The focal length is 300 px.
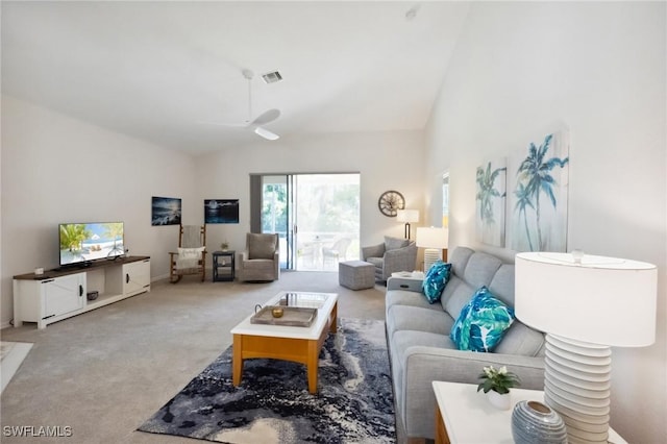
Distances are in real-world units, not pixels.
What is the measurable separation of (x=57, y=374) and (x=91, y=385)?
1.28ft

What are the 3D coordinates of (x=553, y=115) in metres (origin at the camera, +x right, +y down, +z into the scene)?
(1.26, -0.61, 1.73)

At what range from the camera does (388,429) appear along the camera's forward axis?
1.80 metres

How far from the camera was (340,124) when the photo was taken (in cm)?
615

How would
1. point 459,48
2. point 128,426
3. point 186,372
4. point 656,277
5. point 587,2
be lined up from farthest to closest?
point 459,48 > point 186,372 > point 128,426 > point 587,2 > point 656,277

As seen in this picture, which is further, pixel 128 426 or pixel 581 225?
pixel 128 426

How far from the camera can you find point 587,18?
1.43 meters

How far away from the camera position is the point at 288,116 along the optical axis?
5328 mm

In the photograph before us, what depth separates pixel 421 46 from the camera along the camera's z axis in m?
3.76

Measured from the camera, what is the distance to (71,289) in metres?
3.60

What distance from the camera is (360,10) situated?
113 inches

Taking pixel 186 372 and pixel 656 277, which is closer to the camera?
pixel 656 277

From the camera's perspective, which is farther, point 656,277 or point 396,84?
point 396,84

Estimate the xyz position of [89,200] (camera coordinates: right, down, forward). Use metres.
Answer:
(-3.47, -0.30, 4.29)

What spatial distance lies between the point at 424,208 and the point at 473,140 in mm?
3131

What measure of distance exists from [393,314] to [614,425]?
1476mm

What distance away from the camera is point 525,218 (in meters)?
2.04

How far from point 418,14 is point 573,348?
3348mm

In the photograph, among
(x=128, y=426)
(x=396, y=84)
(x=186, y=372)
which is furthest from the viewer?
(x=396, y=84)

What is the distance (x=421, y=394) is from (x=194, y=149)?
6.31m

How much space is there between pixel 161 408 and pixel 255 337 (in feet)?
2.35

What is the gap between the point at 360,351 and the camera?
277 cm

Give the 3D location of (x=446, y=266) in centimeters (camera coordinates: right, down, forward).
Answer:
(114, 45, 303)
